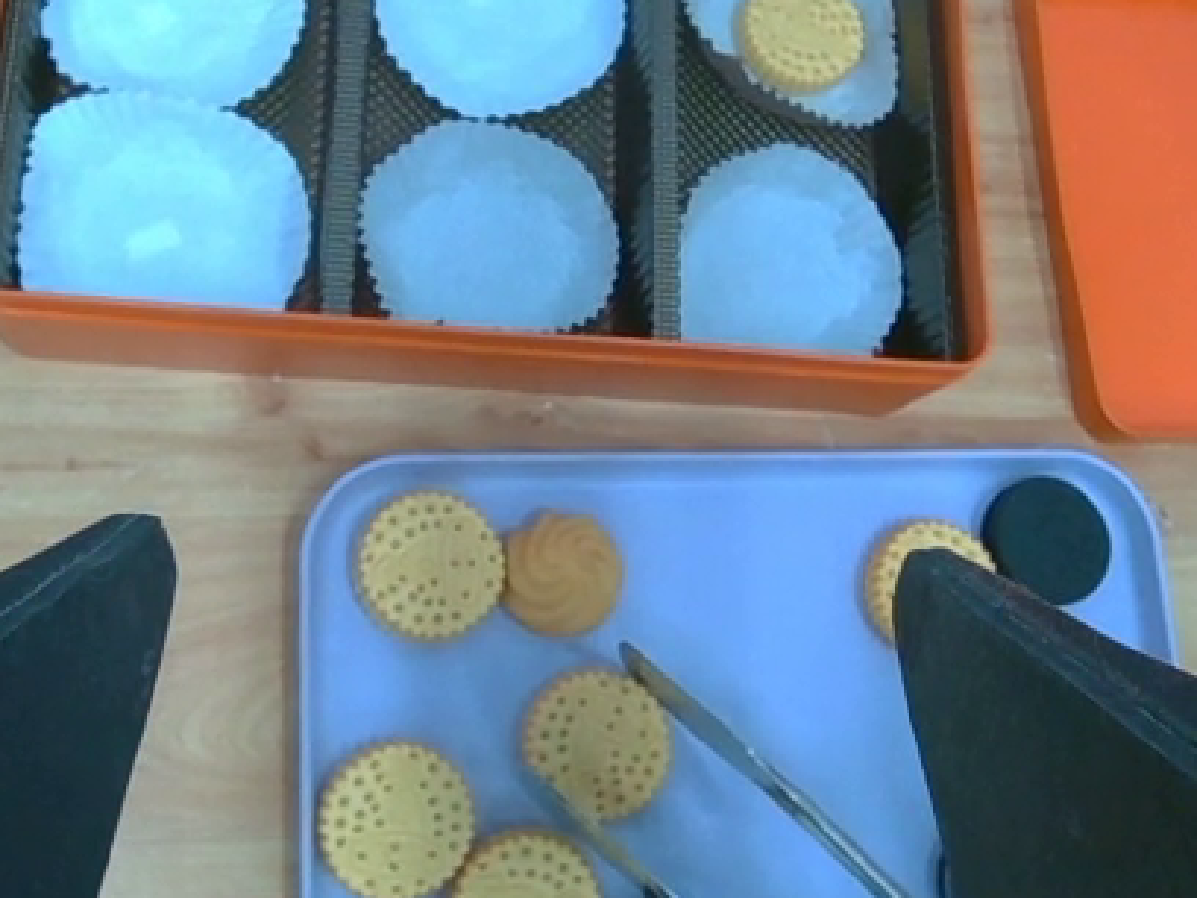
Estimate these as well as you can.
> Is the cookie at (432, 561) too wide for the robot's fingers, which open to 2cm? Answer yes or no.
yes
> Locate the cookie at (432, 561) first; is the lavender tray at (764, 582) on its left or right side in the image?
right
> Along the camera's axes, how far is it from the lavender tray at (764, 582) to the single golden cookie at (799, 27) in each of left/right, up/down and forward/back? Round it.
2cm right, 20cm up, 3cm forward
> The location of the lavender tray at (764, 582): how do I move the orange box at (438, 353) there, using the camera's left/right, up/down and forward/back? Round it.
11cm right, 8cm down, 4cm forward
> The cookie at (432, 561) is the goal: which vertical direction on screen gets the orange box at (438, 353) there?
down
